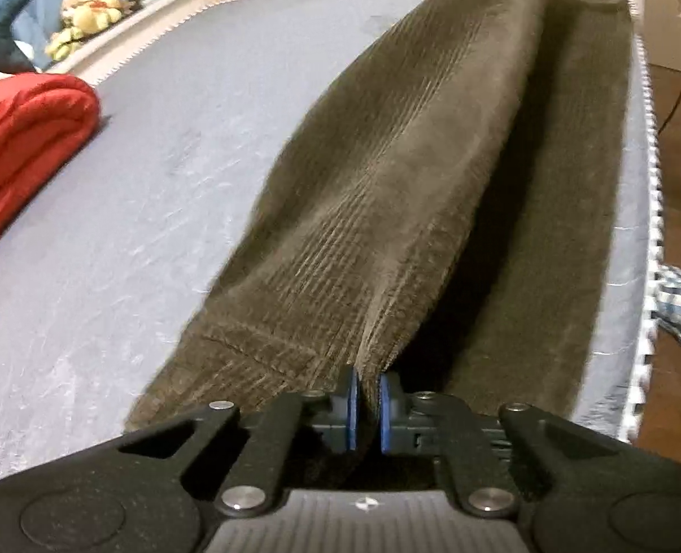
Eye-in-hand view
What is the distance between the grey mattress at <156, 190> and the point at <603, 138>, measured point to point (cm)? My estimate is 47.4 centimetres.
What is the distance between the point at <83, 194> and the point at <62, 197>, measured point to point (cm)? My estimate is 8.0 centimetres.
What is the distance between the point at <157, 360> and the point at <141, 355>, measured point to point (cm)? My estimate is 1.9 centimetres.
What is the distance between the point at <605, 495> and the point at <518, 520>, measured point to point (cm)? My estimate is 1.6 centimetres.
What depth would a depth sensor at the camera report for the point at <603, 138> (cm)? It's about 29.3 centimetres away.
